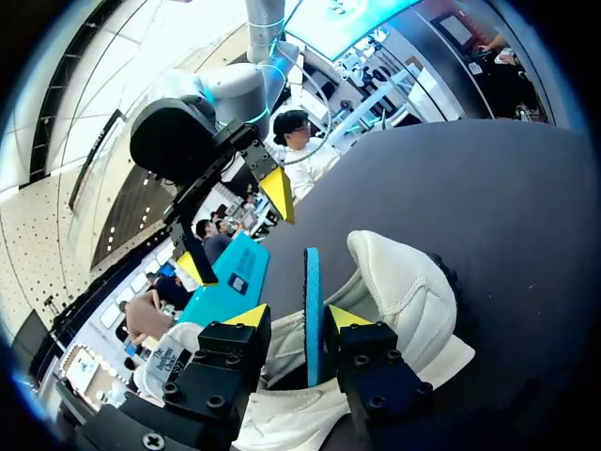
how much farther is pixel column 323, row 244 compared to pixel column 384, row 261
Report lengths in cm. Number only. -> 34.3
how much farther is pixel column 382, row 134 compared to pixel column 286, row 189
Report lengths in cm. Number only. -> 47.3
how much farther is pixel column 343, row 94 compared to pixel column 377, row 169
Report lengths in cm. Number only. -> 352.8
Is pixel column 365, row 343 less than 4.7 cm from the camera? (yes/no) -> no
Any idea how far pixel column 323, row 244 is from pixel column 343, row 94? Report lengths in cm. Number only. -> 502.2
